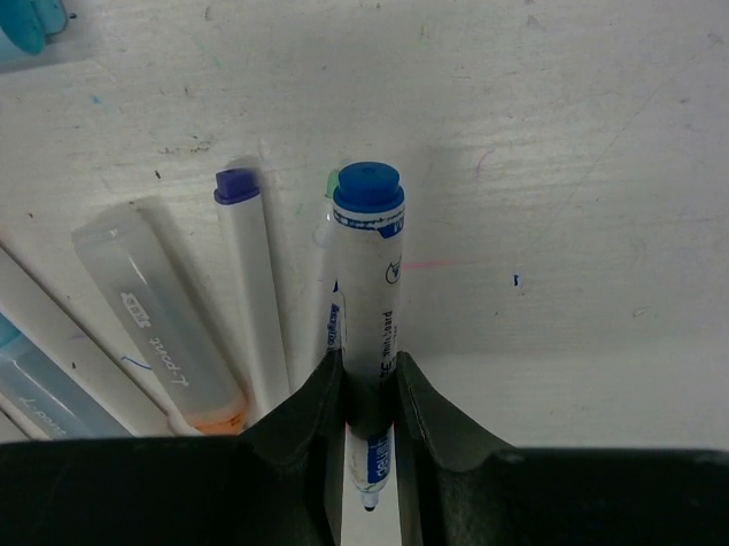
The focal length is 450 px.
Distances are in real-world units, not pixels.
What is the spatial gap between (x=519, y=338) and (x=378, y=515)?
0.366ft

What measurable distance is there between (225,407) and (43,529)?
13.5 centimetres

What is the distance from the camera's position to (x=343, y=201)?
3.73 inches

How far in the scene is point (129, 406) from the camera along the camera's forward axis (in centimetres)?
16.9

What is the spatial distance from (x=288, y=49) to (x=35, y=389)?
14.5 centimetres

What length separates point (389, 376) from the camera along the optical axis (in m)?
0.125

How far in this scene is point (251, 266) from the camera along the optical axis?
13.5cm

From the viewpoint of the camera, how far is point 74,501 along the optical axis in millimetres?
31

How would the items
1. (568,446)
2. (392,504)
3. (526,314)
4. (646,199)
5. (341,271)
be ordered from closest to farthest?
(341,271) < (646,199) < (526,314) < (568,446) < (392,504)

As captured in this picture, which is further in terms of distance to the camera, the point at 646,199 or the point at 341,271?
the point at 646,199

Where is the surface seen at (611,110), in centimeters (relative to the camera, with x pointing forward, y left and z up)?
(11.7, -6.5, 4.3)

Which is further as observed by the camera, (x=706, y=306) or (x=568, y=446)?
(x=568, y=446)

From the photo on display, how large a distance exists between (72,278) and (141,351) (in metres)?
0.034

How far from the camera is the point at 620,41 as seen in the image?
0.359ft

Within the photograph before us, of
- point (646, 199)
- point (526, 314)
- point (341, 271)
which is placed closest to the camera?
point (341, 271)

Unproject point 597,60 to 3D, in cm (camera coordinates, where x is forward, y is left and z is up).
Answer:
(11.2, -5.9, 5.3)

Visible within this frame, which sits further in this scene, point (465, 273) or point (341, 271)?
point (465, 273)

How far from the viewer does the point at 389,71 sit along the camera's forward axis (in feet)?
0.382

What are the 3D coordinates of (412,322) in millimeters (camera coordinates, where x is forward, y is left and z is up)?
(152, -16, -17)

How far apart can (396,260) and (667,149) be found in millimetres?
83

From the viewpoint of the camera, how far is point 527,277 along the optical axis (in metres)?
0.141

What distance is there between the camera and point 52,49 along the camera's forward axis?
119 millimetres

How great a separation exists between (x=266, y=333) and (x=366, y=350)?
0.044 m
